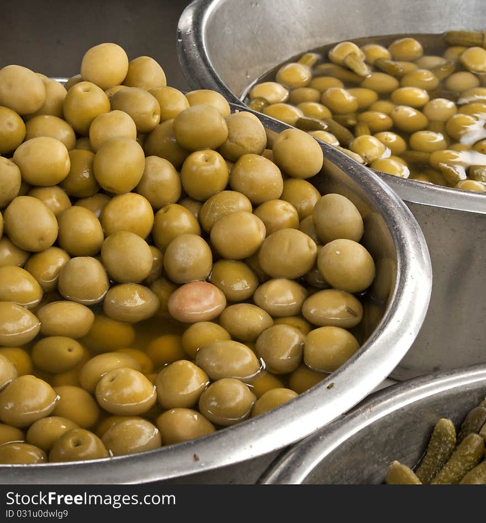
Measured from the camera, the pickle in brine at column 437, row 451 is 464 mm away.
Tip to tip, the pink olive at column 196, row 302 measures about 24 mm.
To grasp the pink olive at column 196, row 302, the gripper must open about 17 mm.
